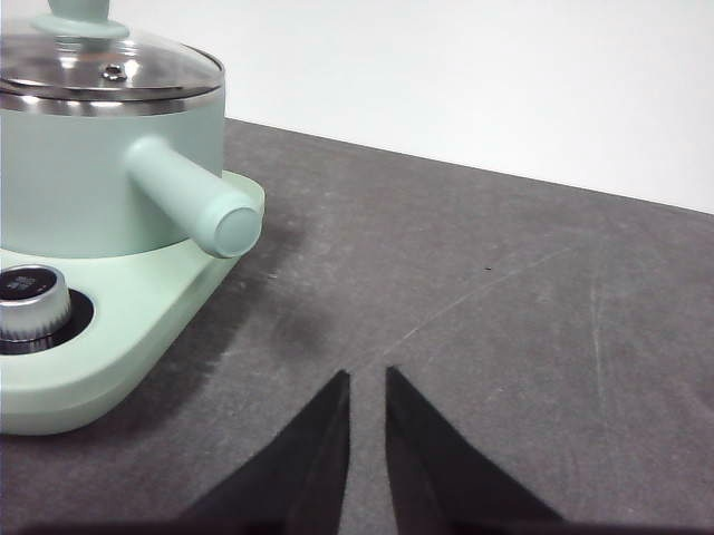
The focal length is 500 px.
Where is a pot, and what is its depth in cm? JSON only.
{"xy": [102, 180], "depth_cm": 25.9}
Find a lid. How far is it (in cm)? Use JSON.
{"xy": [106, 69], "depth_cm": 25.2}
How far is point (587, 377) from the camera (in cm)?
34.8
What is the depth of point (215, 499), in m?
0.071
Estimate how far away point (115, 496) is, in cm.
22.5
